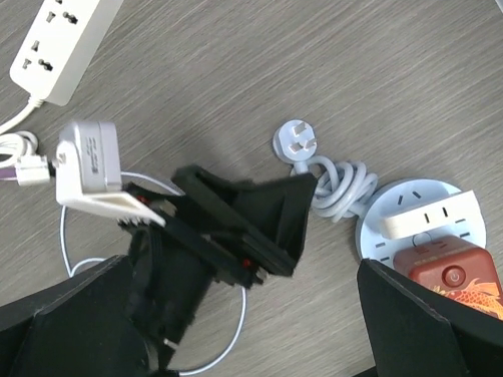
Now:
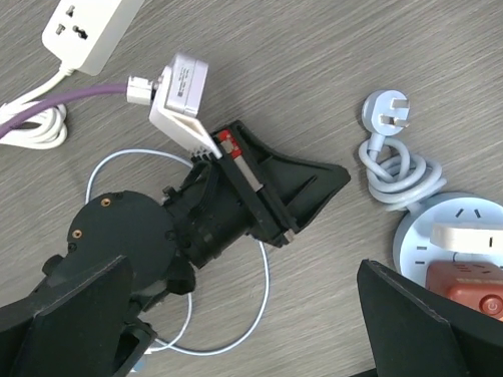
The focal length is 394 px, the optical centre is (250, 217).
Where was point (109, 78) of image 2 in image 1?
[76, 108]
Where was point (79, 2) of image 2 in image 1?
[43, 37]
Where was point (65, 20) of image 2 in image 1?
[31, 55]
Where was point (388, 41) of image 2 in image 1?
[337, 50]
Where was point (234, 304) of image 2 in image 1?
[214, 319]
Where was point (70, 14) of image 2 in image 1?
[35, 49]
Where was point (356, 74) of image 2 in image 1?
[310, 83]
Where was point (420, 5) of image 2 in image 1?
[363, 14]
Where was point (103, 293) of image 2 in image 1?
on the gripper
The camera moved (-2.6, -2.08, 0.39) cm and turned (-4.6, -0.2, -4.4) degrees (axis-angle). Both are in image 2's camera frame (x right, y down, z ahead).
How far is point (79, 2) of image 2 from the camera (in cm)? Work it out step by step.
Match in image 1: (43, 37)
Lens distortion: small
Without the rotation = (43, 37) rotated by (4.6, 0.2, 4.4) degrees = (52, -19)
Shift in x = 52 − 79 = -27 px
Pixels from centre = 52 − 250 = -198 px
Depth = (focal length × move right − pixels from centre × move ahead) / shift = (394 × (-2.6) − (-198) × 0.39) / (-27) = (-1024.4 − (-77.22)) / (-27) = -947.18 / (-27) = 35.1 cm
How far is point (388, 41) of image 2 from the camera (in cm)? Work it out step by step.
Match in image 1: (337, 50)
Lens distortion: small
Without the rotation = (337, 50) rotated by (4.6, 0.2, 4.4) degrees = (356, 19)
Shift in x = 356 − 388 = -32 px
Pixels from centre = 356 − 250 = 106 px
Depth = (focal length × move right − pixels from centre × move ahead) / shift = (394 × (-2.6) − 106 × 0.39) / (-32) = (-1024.4 − 41.34) / (-32) = -1065.74 / (-32) = 33.3 cm
